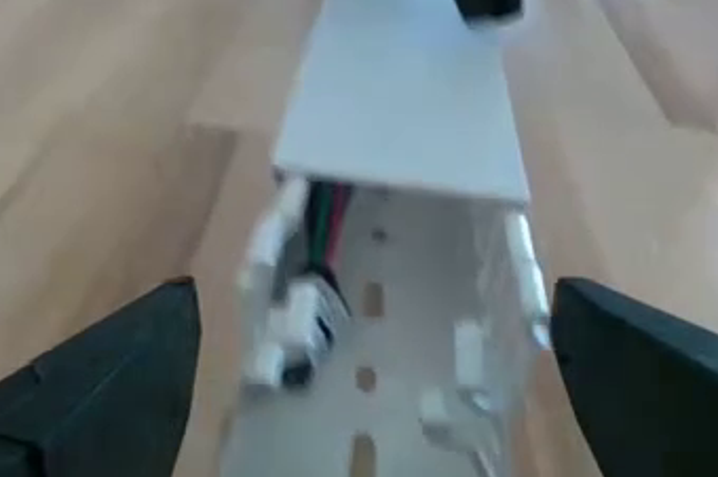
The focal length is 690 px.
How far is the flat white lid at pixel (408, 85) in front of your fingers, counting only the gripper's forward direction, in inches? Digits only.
2.3
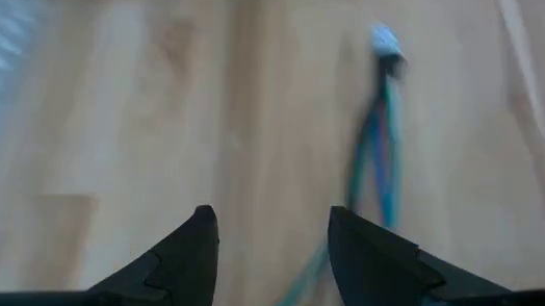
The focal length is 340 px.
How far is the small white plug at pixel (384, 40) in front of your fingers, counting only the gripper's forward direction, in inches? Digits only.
4.5
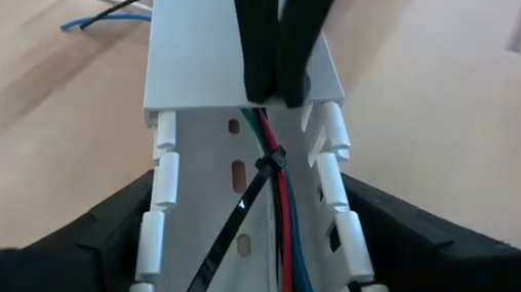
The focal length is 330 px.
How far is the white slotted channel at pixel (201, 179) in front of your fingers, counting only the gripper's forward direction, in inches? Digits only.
0.3
